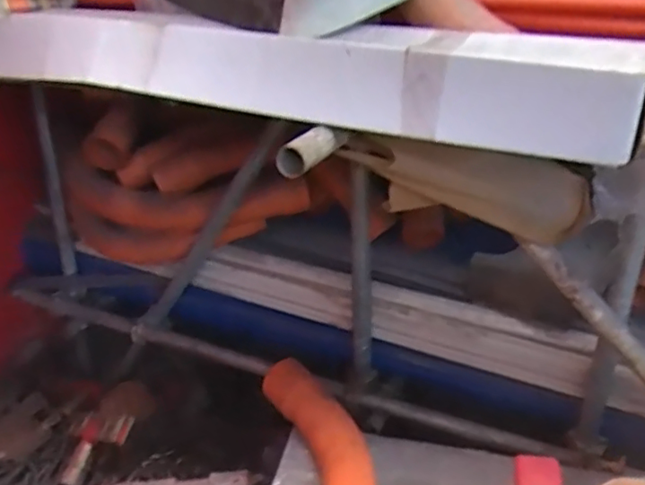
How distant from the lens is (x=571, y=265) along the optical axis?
133.9 cm

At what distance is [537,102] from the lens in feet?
2.744

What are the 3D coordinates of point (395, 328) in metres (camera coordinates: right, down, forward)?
(0.183, 0.215, 1.525)

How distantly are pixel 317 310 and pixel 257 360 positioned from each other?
10.44 inches

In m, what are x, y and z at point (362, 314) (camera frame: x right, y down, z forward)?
(0.102, 0.182, 1.528)

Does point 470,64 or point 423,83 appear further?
point 423,83

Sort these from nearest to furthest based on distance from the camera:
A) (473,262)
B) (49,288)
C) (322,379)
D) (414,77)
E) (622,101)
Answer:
1. (622,101)
2. (414,77)
3. (473,262)
4. (322,379)
5. (49,288)

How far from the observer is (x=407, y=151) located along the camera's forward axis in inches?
38.47

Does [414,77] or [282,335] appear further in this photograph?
[282,335]

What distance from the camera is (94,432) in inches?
65.93

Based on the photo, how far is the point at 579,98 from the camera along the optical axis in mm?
804

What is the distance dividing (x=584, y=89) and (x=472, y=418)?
0.919 metres

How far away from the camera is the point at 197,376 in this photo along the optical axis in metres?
1.836

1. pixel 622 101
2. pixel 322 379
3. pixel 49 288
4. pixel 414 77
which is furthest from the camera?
pixel 49 288

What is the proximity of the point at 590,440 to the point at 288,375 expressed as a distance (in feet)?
2.348

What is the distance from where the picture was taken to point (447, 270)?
149.3 centimetres

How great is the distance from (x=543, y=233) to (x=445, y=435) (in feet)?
2.005

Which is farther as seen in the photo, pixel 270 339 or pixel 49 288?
pixel 49 288

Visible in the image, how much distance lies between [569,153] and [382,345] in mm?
810

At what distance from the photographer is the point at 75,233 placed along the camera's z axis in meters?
1.833

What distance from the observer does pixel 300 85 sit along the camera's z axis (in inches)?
47.72

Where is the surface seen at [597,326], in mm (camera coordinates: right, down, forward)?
(513, 156, 1129)

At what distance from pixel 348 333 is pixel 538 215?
654 millimetres
